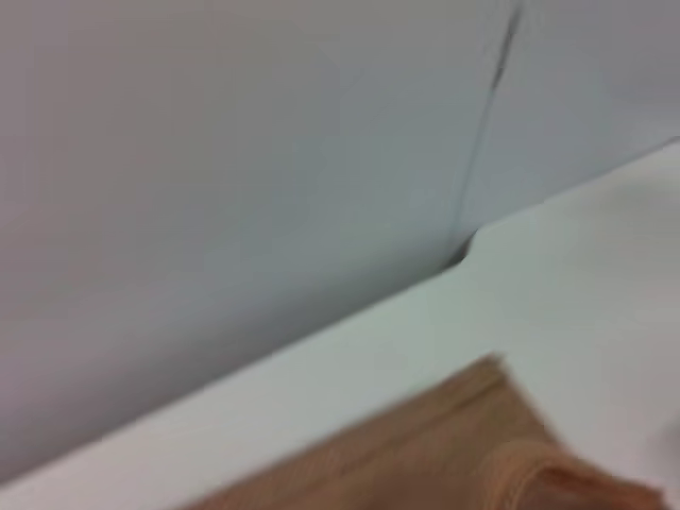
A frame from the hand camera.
1. Which sits closer to the camera, the point at x=201, y=134 or the point at x=358, y=222, in this frame?
The point at x=201, y=134
2. Which sits closer to the camera, the point at x=632, y=460 or the point at x=427, y=226, in this frame?
The point at x=632, y=460
3. Which sits closer to the camera, the point at x=186, y=181 or the point at x=627, y=17, in this frame?
The point at x=186, y=181
4. Depth of the point at x=63, y=434 from the viewer?
Approximately 0.319 m
5. What's the spatial distance between the point at x=201, y=134 and the point at x=427, y=226?
Approximately 0.199 m
